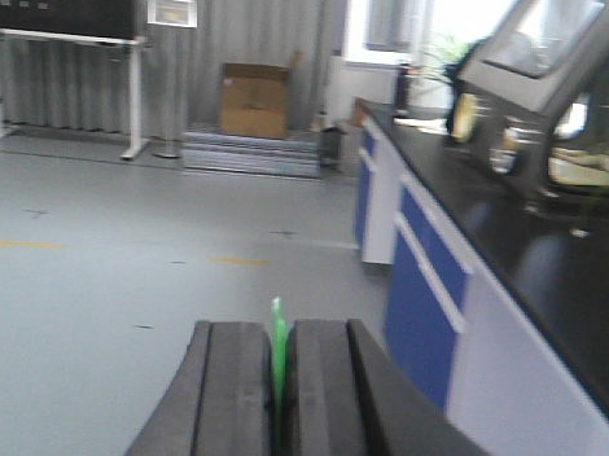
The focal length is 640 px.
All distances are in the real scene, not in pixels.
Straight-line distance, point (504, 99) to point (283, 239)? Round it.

1.7 meters

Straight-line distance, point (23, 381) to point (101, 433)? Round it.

0.3 meters

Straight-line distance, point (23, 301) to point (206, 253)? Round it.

0.8 meters

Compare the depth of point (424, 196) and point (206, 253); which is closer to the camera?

point (424, 196)

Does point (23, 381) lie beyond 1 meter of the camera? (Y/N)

Y

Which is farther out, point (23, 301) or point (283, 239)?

point (283, 239)

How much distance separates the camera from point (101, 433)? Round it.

1.6 meters

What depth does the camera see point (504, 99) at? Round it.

1.6 meters

